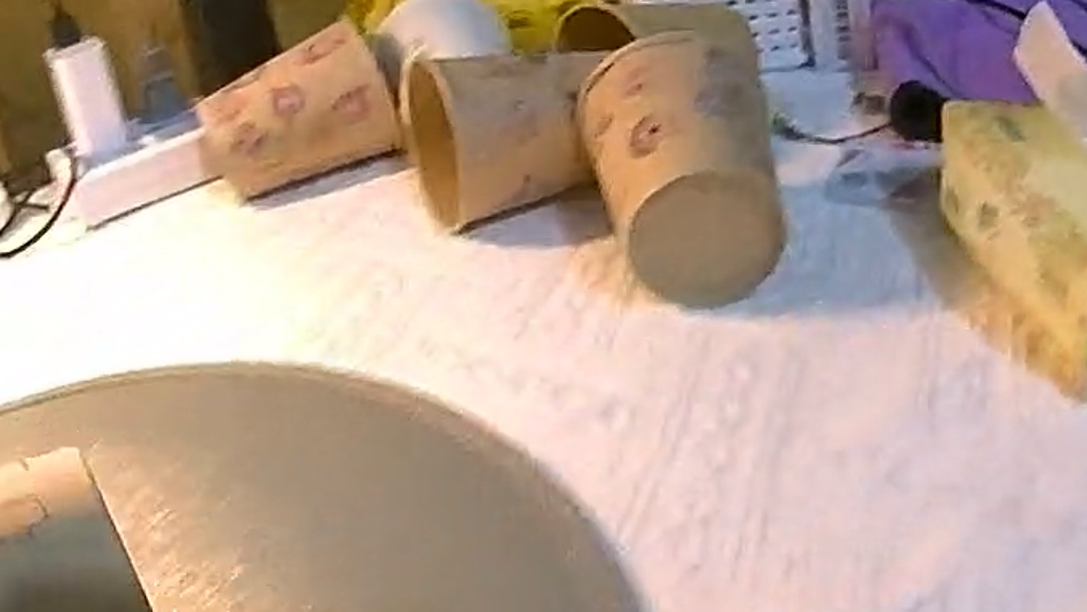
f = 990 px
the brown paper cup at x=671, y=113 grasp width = 57mm.
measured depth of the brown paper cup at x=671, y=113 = 308mm.
